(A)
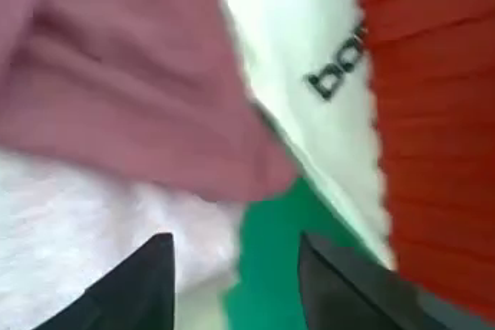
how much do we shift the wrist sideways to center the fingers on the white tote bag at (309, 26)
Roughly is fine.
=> right: 3 in
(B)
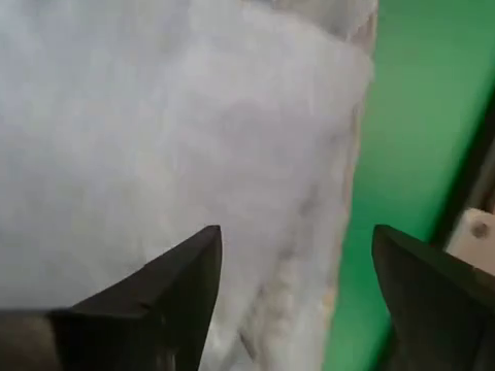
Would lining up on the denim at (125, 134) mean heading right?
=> no
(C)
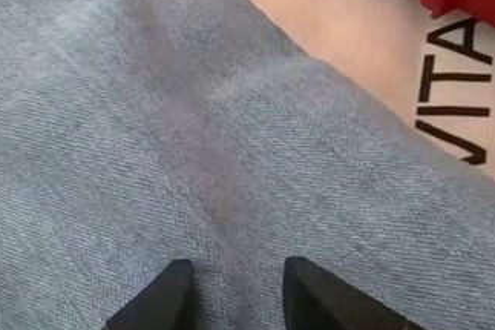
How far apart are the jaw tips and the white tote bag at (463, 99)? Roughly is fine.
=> 4 in
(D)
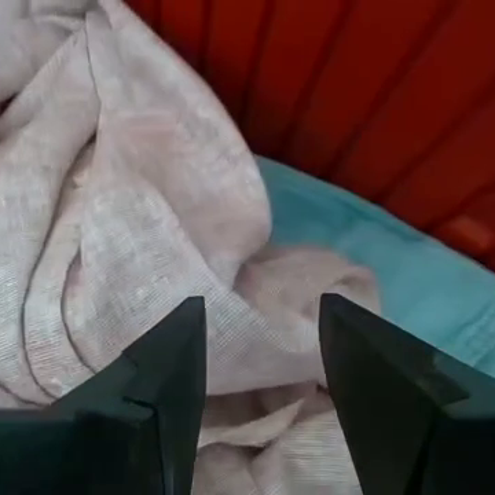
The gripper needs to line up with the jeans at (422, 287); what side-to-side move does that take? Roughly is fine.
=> right: 4 in
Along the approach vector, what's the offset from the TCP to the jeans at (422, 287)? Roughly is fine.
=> 4 in
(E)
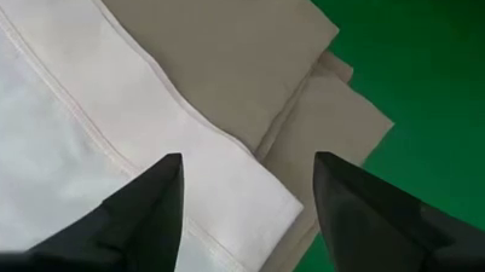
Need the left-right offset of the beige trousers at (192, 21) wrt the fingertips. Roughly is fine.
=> left: 1 in
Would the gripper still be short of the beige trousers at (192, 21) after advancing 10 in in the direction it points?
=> no
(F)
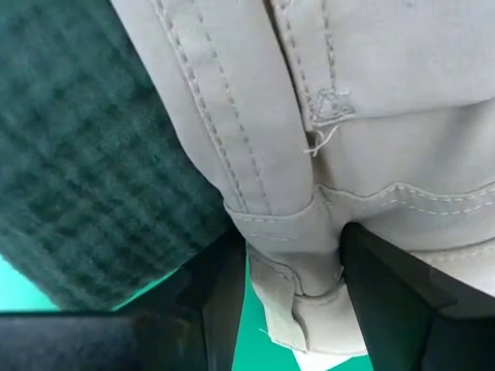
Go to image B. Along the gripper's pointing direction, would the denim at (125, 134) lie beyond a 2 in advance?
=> yes
